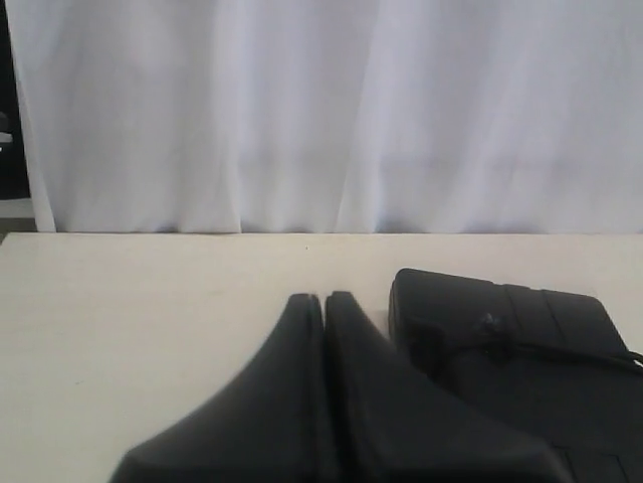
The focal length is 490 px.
Input: Distance from the surface at <491, 37> to the black case @ <523, 393>?
Output: ~15.4in
Input: Distance from the surface at <429, 200> to the surface at <406, 291>?
Output: ~9.3in
Input: Distance from the surface at <195, 160> to the surface at <452, 225>?
Output: ~14.8in
Input: Distance from the surface at <87, 64> to the surface at <90, 49>?
Output: ~0.7in
Input: Depth-wise, which is further back, the black case @ <523, 393> or the surface at <452, 225>?
Output: The surface at <452, 225>
Input: Guess how far the surface at <195, 160> is from the lens.
Output: ~23.8in
Input: Tell me how far into the scene the surface at <90, 49> sits, measured from the camera.
Output: ~20.7in
